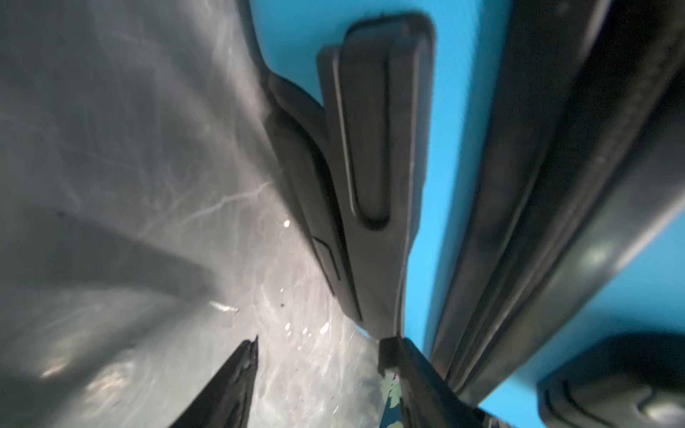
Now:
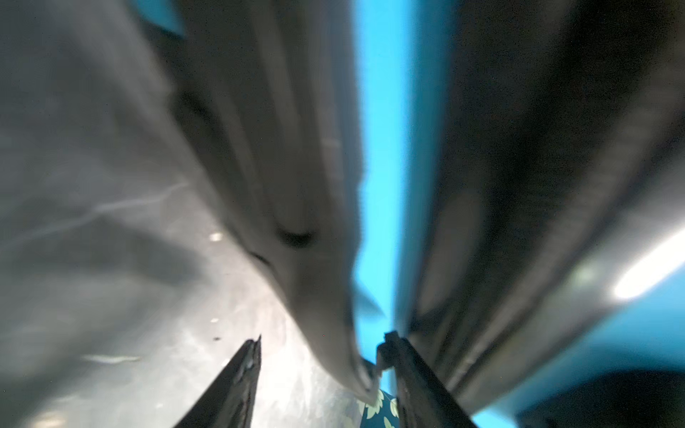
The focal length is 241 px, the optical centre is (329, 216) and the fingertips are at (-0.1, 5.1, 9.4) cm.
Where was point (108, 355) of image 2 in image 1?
[222, 304]
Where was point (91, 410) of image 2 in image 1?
[211, 340]
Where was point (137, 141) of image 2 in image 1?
[246, 150]
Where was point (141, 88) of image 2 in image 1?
[255, 109]
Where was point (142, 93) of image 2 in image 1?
[255, 113]
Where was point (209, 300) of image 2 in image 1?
[280, 273]
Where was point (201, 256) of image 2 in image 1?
[277, 238]
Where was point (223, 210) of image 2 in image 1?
[295, 203]
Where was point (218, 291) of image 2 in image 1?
[285, 267]
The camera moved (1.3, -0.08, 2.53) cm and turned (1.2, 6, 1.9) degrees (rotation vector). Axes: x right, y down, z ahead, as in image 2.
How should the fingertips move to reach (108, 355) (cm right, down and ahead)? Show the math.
Match in image 1: (222, 304)
Lens distortion: small
Corrected for the turn = (222, 304) rotated by (-1.2, -6, -1.9) degrees = (192, 319)
Shift in x = 192 − 108 = 84 px
Pixels from centre = 192 − 329 = -137 px
Depth = (focal length × move right − pixels from centre × move ahead) / shift = (241 × 1.3 − (-137) × 2.53) / 84 = (313.3 − (-346.61)) / 84 = 659.91 / 84 = 7.9 cm
Right of the camera ≈ -7.2 cm
Down from the camera ≈ 4.3 cm
Offset = (right, down, depth) − fingertips = (-7.2, 4.3, 7.9) − (-0.1, 5.1, 9.4) = (-7.1, -0.8, -1.5) cm
Between the fingers? no
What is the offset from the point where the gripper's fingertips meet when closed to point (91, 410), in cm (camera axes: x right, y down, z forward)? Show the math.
Match in image 1: (211, 340)
Lens distortion: small
Corrected for the turn = (211, 340) rotated by (-1.2, -6, -1.9) degrees = (181, 359)
Shift in x = 181 − 91 = 90 px
Pixels from centre = 181 − 329 = -148 px
Depth = (focal length × move right − pixels from centre × move ahead) / shift = (241 × 1.3 − (-148) × 2.53) / 90 = (313.3 − (-374.44)) / 90 = 687.74 / 90 = 7.6 cm
Right of the camera ≈ -7.6 cm
Down from the camera ≈ 5.8 cm
Offset = (right, down, depth) − fingertips = (-7.6, 5.8, 7.6) − (-0.1, 5.1, 9.4) = (-7.5, 0.7, -1.8) cm
Between the fingers? no
